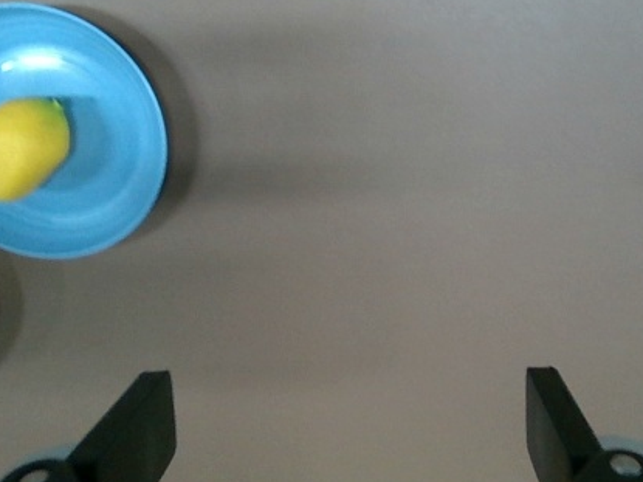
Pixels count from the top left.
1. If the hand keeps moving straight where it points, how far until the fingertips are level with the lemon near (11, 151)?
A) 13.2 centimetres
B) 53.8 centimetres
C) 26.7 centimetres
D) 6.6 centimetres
C) 26.7 centimetres
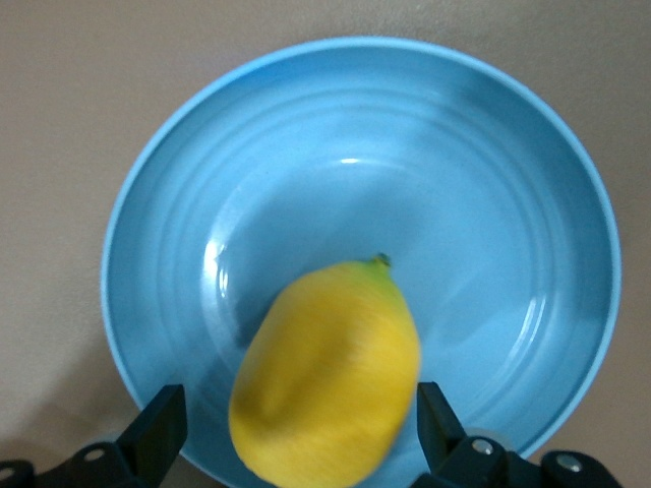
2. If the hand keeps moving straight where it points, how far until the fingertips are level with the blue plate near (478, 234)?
0.8 centimetres
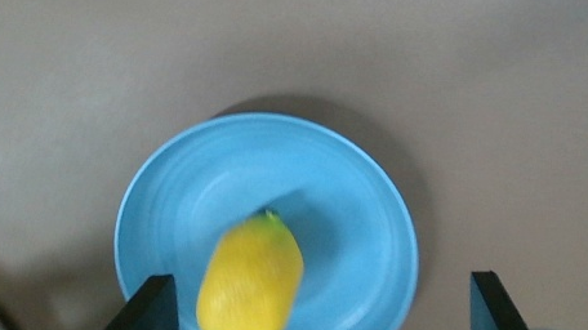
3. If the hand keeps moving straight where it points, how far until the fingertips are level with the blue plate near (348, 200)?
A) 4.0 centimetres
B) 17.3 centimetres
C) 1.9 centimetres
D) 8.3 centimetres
B) 17.3 centimetres
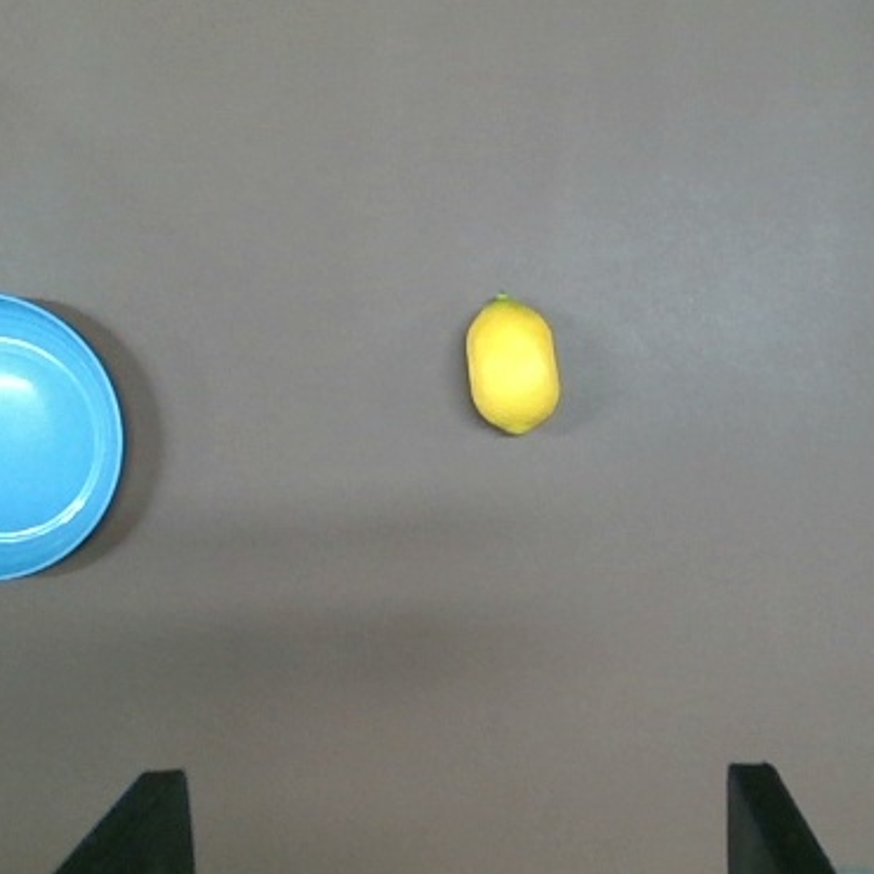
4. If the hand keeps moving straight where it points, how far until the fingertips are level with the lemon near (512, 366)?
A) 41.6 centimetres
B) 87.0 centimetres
A) 41.6 centimetres
